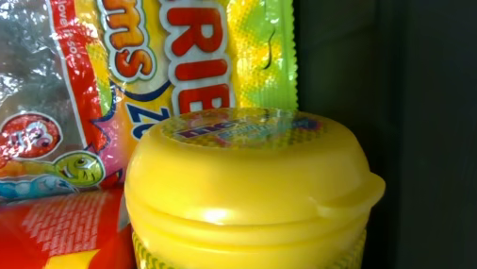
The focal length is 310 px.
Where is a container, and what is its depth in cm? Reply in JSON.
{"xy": [253, 190], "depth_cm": 5.8}
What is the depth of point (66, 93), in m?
0.106
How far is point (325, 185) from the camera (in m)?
0.063
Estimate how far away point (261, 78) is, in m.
0.124
